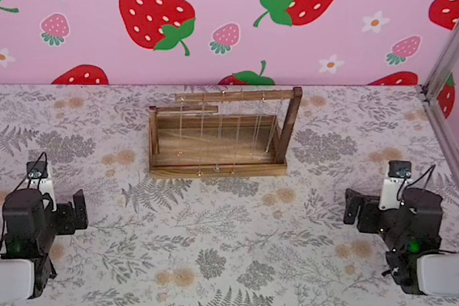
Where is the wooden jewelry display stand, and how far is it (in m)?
(205, 134), 1.154 m
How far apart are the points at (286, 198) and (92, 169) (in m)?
0.43
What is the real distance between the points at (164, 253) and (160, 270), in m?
0.04
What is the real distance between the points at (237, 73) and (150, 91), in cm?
22.9
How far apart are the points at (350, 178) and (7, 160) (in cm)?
77.7
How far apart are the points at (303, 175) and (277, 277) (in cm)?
25.4
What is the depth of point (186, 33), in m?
1.16
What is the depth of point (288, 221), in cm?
99.9
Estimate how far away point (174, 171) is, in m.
1.04
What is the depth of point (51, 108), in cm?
120.4
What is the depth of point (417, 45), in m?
1.18
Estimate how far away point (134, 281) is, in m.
0.92
